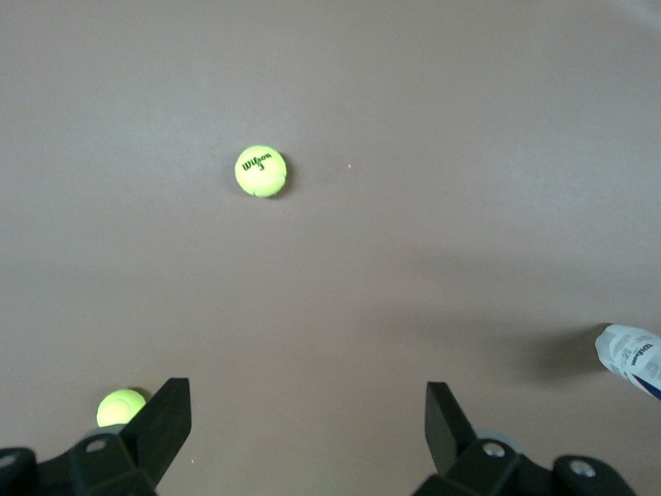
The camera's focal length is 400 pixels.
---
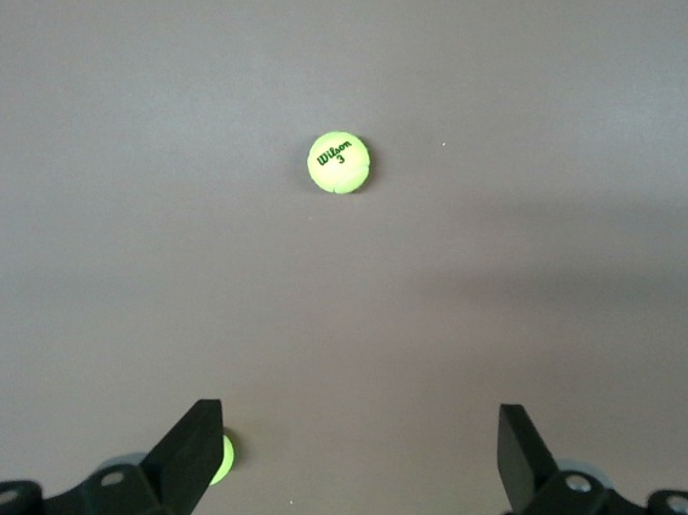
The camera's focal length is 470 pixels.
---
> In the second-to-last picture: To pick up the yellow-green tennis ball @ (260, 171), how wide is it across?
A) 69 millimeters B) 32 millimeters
A)
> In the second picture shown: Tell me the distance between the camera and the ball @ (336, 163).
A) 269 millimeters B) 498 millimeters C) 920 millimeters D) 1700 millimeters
B)
